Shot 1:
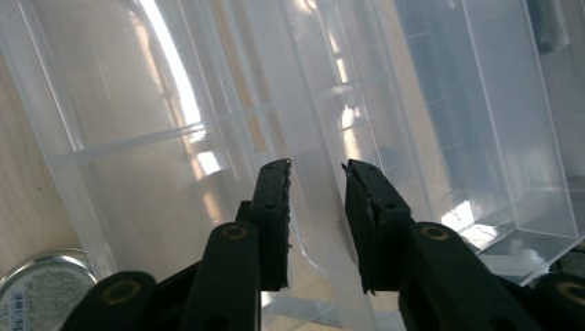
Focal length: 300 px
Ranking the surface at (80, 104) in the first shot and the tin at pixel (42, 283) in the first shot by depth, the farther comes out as the surface at (80, 104) in the first shot.
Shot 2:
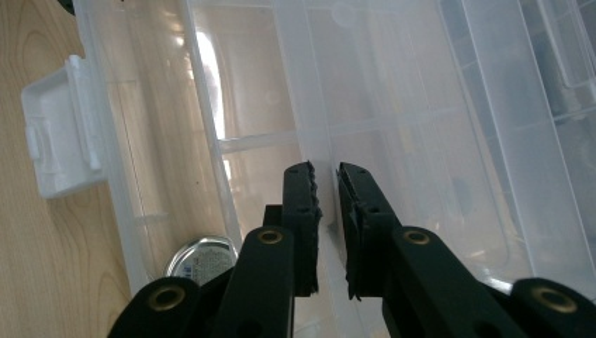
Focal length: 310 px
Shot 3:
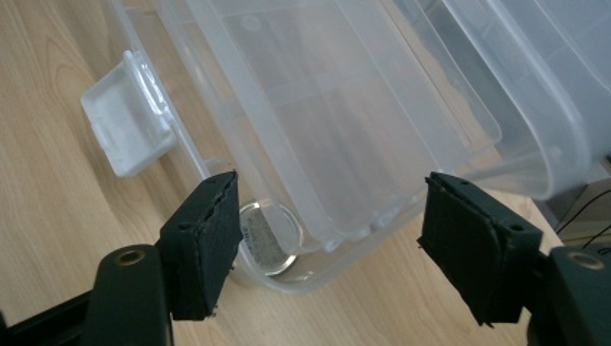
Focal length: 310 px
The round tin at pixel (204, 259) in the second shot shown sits 23.1 cm from the camera.
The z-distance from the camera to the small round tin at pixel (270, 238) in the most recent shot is 26.7 cm.
